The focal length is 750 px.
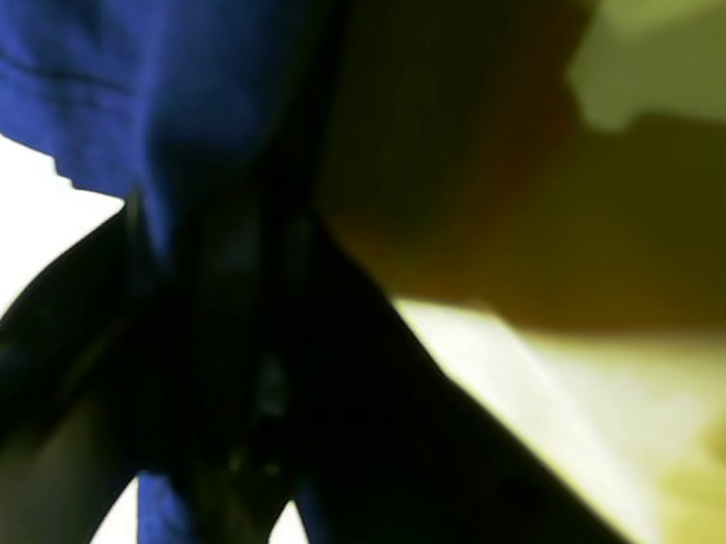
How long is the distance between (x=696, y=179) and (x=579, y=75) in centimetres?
2.2

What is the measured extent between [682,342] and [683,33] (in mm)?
49

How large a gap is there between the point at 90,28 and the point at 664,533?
0.551 feet

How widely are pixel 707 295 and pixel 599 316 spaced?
0.058ft

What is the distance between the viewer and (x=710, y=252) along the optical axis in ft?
0.40

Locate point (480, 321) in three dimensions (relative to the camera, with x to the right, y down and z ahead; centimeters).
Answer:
(2.1, 0.9, 14.9)

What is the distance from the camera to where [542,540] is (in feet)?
0.21

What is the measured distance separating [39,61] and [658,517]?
18.3 centimetres

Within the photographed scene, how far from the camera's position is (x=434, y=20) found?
0.13 meters

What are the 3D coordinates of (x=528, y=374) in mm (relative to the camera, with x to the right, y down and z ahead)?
(30, 19, 153)

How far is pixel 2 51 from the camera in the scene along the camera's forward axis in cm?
20.7

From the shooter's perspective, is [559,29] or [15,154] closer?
[559,29]

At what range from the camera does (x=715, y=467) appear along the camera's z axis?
140 mm

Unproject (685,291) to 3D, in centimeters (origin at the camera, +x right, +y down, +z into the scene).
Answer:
(4.7, 0.3, 12.6)

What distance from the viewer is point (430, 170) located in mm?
142

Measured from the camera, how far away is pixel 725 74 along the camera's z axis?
0.352 ft

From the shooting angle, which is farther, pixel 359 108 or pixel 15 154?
pixel 15 154

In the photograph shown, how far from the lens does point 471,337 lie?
0.486 ft

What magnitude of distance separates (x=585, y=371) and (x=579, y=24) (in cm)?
6.2

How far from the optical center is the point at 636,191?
0.401ft
